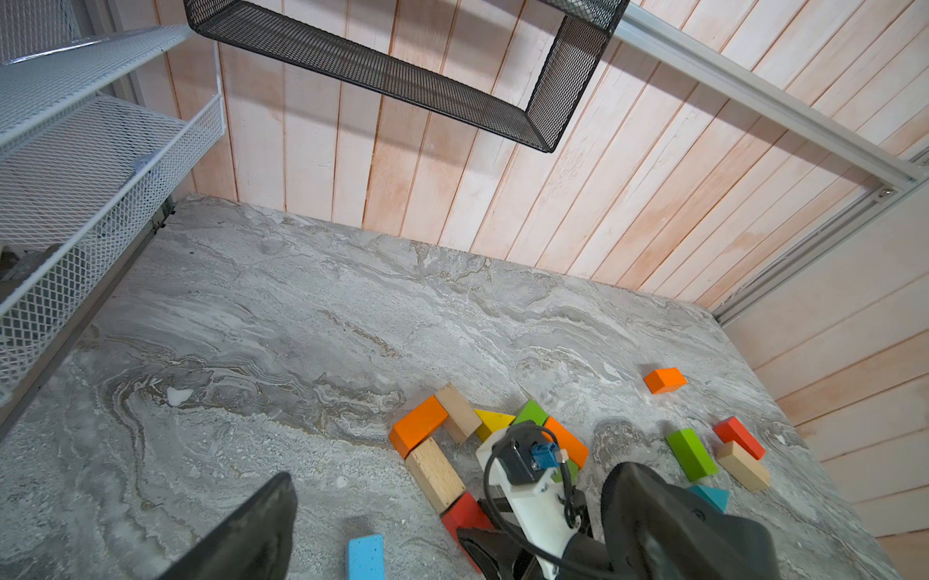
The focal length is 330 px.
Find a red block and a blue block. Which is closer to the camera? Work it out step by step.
Red block: pixel (730, 429), depth: about 51.1 cm
Blue block: pixel (366, 548), depth: about 27.0 cm
Compare the depths: 27.0 < 51.1
Closer to the camera: blue block
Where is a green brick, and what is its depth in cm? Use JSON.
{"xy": [695, 460], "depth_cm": 44.8}
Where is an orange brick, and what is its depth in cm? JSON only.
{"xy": [414, 427], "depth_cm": 34.4}
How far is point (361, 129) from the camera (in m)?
0.456
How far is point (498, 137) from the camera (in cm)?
49.1
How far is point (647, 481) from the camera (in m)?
0.081
